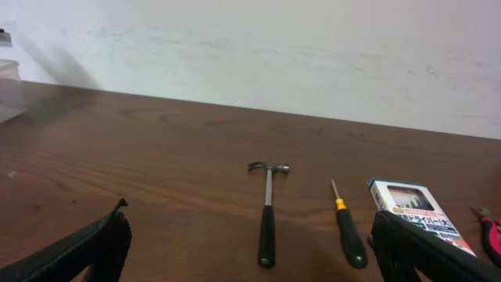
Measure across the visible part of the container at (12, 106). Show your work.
Actual size ≈ 10.9 cm
Opposite edges: (12, 60), (12, 117)
Size in the image = 117 − 60 = 57 px
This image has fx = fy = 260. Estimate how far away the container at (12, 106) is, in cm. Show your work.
Distance = focal length × actual size / size in the image = 260 × 10.9 / 57 = 49.7 cm
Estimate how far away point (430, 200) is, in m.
0.349
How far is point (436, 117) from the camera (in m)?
0.570
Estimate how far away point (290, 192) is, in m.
0.373
